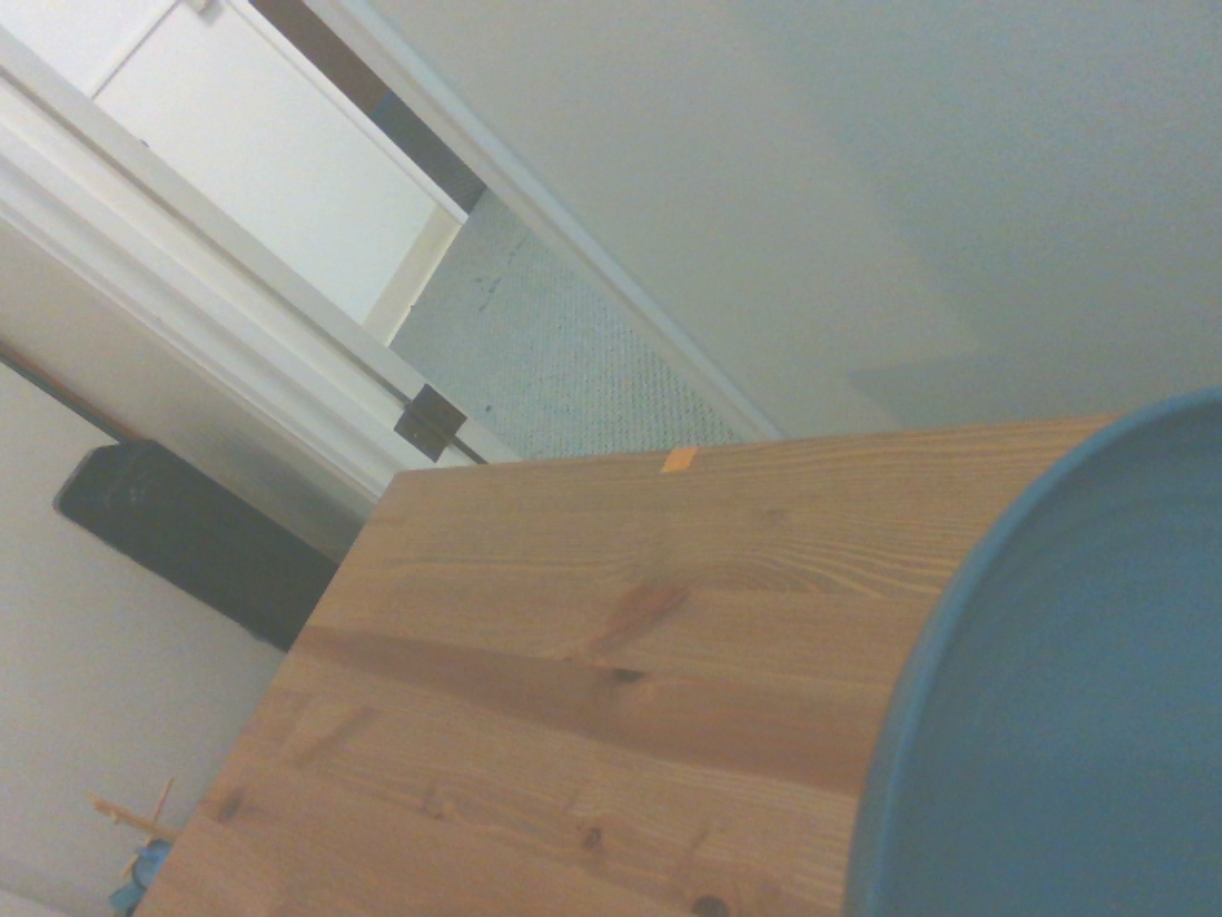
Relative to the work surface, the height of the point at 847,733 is 0.000 metres.
